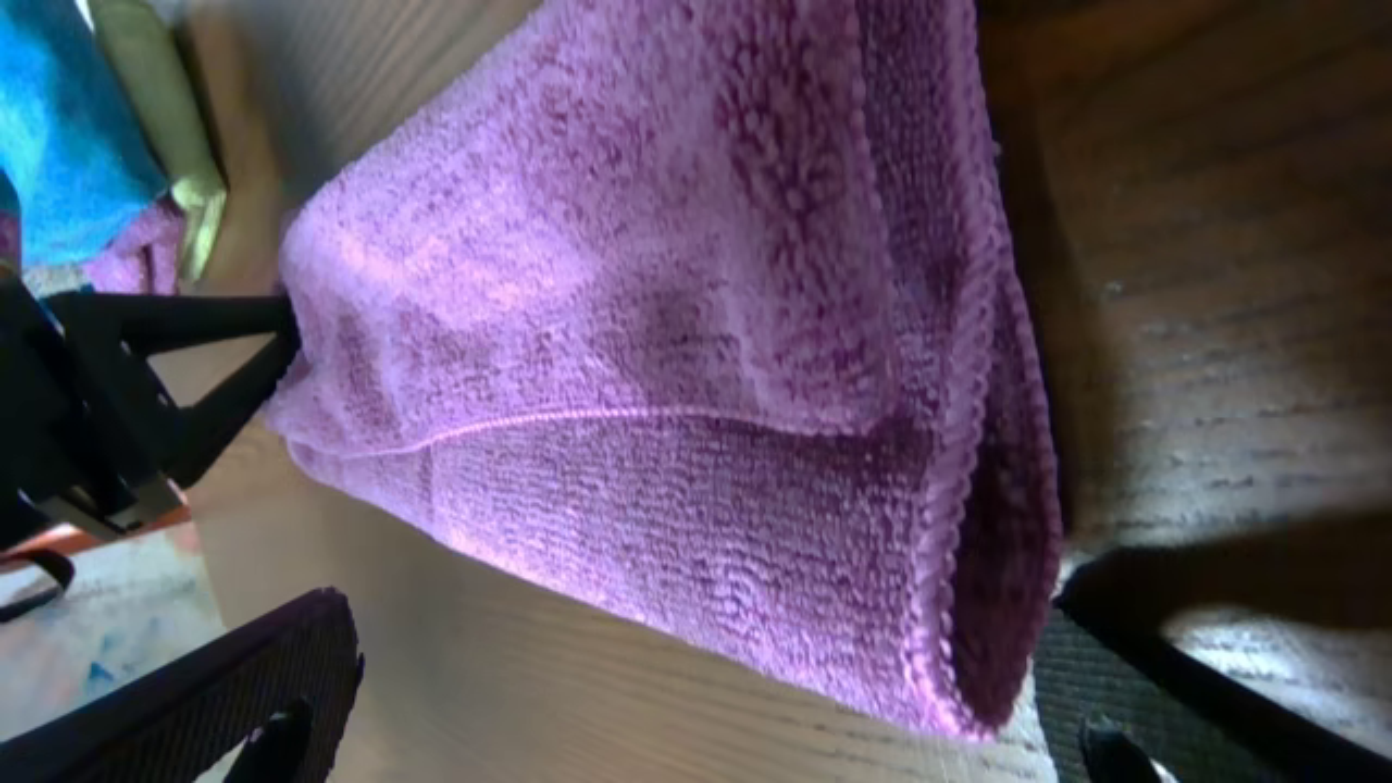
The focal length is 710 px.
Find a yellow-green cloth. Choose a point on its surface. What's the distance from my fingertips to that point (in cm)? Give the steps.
Where the fingertips would meet: at (688, 647), depth ≈ 9.5 cm
Yellow-green cloth: at (133, 33), depth ≈ 34.3 cm
Ahead = object depth - fingertip depth = 34.3 - 9.5 = 24.8 cm
Right of the fingertips ≈ -27.2 cm
Down from the fingertips ≈ -20.9 cm
Straight-line distance = √(ahead² + right² + down²) = √(24.8² + (-27.2)² + (-20.9)²) = 42.3 cm
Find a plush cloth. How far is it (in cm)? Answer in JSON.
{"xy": [664, 370], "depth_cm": 10.6}
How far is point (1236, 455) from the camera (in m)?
0.077
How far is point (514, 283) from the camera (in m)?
0.135
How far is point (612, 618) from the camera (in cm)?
17.8
